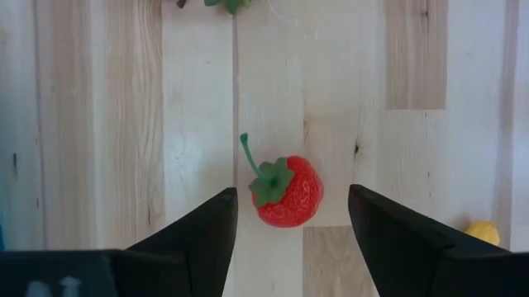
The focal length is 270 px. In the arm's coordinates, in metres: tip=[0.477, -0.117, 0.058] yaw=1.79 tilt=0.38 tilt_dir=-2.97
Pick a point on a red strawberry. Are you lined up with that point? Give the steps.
Red strawberry: pixel (284, 191)
Where the gripper would land: (285, 188)
Error right in the image: about 0.000 m
Error up in the image: about -0.002 m
Image right, in the arm's axes = (cos(yaw), sin(yaw)) = (cos(1.79), sin(1.79)) = (-0.217, 0.976)
Image up, in the arm's axes = (-sin(yaw), cos(yaw)) = (-0.976, -0.217)
Move = error right * image right + error up * image up = 0.000 * (-0.217, 0.976) + (-0.002) * (-0.976, -0.217) = (0.002, 0.000) m
Target = tip + move = (0.477, -0.117) + (0.002, 0.000) = (0.479, -0.117) m
Length of the move = sqrt(0.002^2 + 0.000^2) = 0.002 m
Lined up (within 0.02 m)? 0.002 < 0.02, so yes
